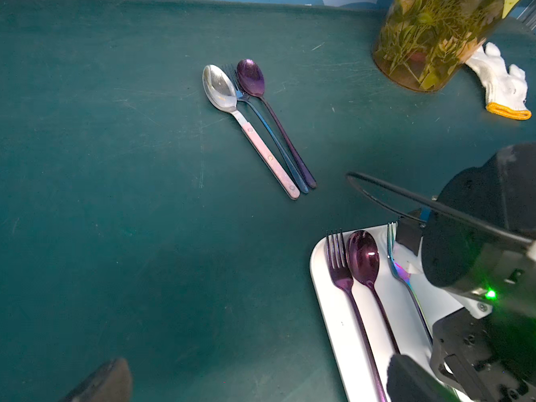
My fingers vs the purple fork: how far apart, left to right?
Right by 8 centimeters.
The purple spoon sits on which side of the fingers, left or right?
Right.
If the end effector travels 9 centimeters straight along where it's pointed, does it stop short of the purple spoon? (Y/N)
Y.
